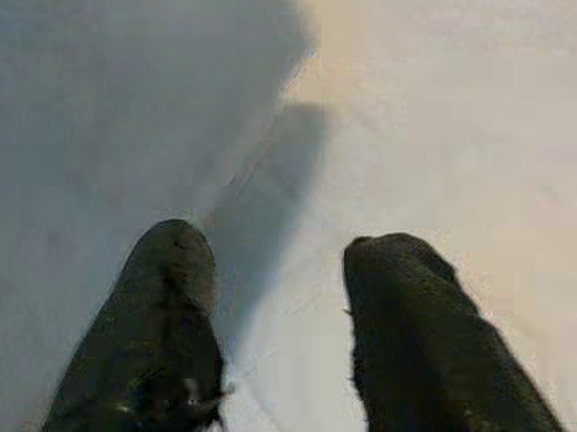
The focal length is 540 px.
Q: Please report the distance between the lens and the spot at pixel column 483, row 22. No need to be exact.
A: 48 cm
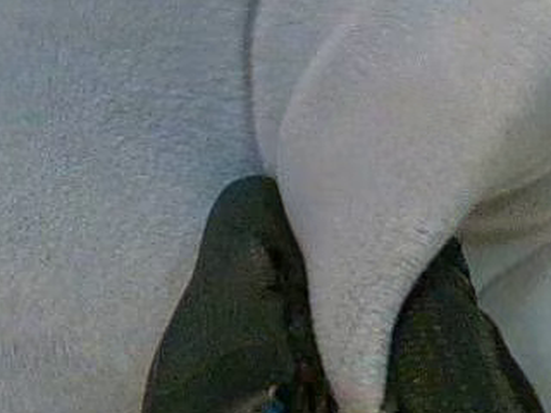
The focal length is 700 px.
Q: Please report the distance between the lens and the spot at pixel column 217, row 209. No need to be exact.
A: 8 cm
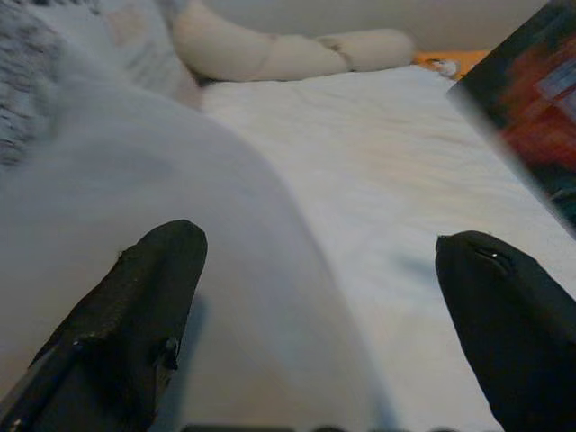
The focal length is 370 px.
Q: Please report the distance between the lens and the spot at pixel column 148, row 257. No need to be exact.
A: 8 cm
